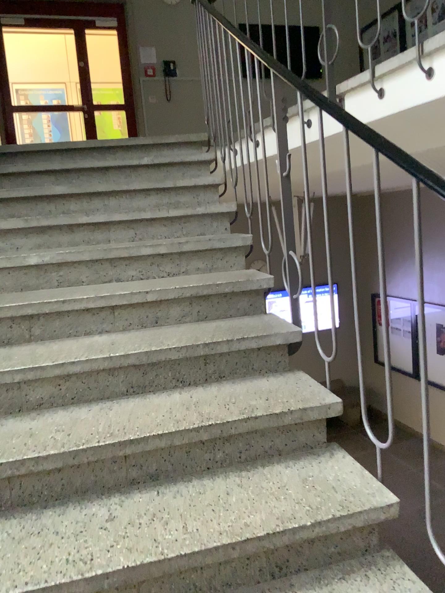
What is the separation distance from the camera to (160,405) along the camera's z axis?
5.15ft

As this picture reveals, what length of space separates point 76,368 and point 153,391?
0.26m

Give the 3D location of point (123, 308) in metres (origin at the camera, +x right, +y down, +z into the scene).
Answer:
(-0.39, 0.07, 1.97)

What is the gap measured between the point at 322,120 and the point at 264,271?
87 cm

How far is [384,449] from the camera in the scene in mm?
1426

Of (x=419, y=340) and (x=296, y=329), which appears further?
(x=296, y=329)

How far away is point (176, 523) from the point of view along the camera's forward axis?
1.21 metres

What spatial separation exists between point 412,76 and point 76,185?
182 cm

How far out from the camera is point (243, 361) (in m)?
1.76

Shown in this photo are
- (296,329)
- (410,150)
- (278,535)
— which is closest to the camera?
(278,535)

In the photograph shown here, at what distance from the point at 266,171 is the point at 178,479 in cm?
127

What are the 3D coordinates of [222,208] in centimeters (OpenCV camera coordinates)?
(1, -42, 257)

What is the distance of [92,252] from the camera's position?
7.37ft

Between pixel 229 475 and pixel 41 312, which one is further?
pixel 41 312

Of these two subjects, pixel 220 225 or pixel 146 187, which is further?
pixel 146 187

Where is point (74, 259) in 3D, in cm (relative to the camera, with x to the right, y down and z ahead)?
(-66, -14, 222)

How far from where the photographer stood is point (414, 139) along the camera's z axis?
226 centimetres

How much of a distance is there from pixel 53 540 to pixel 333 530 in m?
0.68

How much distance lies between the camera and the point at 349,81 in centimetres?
229

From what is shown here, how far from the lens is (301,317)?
1746 millimetres

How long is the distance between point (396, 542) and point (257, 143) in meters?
1.50

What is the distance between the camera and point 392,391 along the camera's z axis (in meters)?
1.21

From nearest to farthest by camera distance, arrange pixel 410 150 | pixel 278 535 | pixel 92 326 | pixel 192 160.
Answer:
1. pixel 278 535
2. pixel 92 326
3. pixel 410 150
4. pixel 192 160
